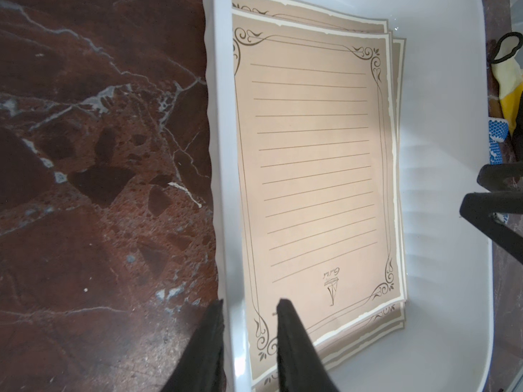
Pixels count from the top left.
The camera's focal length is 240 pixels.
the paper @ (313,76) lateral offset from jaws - Right: 2.1 in.
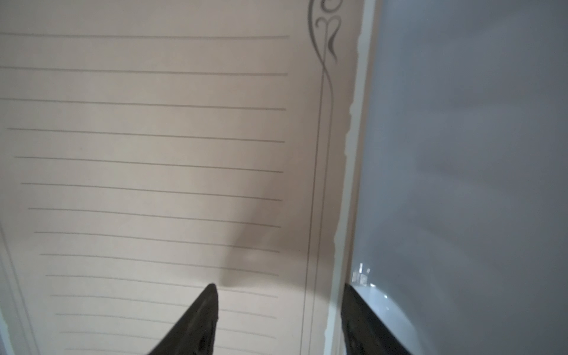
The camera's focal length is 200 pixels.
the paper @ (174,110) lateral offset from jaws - Left: 1.7 in.
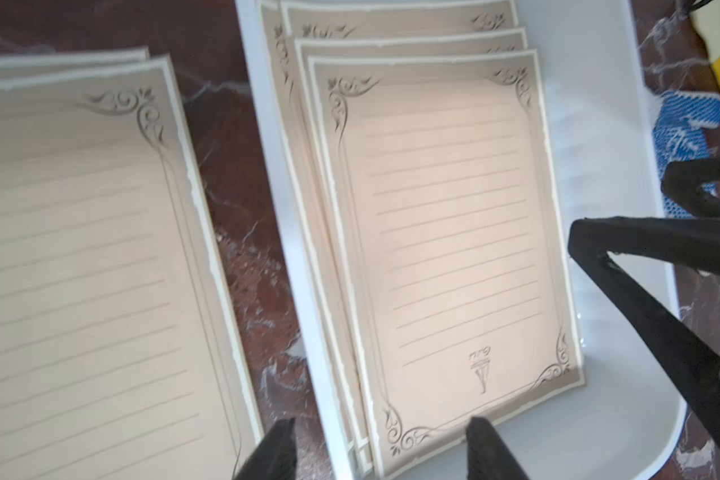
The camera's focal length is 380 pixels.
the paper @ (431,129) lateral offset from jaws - Right: 1.4 in.
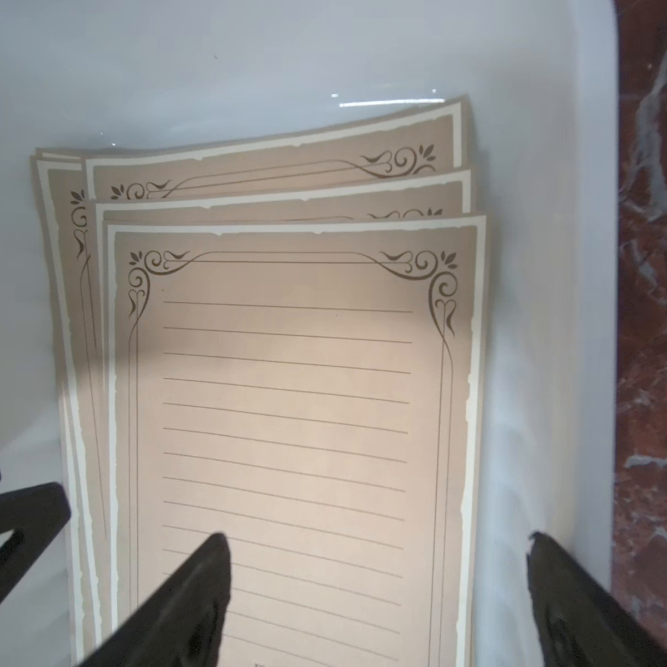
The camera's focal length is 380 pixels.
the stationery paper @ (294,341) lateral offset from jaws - Left: 1.5 in.
